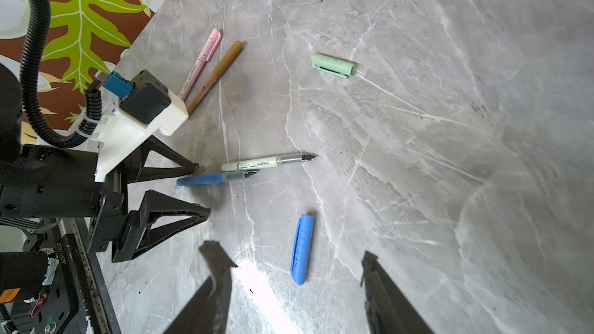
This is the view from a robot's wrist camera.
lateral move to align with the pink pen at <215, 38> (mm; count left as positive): 127
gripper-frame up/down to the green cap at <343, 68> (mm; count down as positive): -34
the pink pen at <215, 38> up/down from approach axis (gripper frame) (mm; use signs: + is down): -52
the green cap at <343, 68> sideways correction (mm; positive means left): -59
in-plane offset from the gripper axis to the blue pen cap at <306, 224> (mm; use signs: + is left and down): (-13, 85)
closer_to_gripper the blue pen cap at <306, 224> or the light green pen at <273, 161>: blue pen cap
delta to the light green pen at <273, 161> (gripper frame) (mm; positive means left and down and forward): (22, 55, 169)
